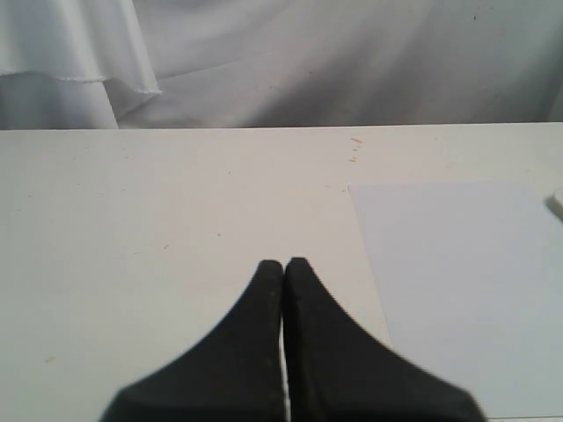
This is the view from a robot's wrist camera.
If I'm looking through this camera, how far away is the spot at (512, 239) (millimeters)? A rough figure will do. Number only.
456
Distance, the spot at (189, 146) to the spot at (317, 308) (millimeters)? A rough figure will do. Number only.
604
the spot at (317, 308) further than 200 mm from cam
nope
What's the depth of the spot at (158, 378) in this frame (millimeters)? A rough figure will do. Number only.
62
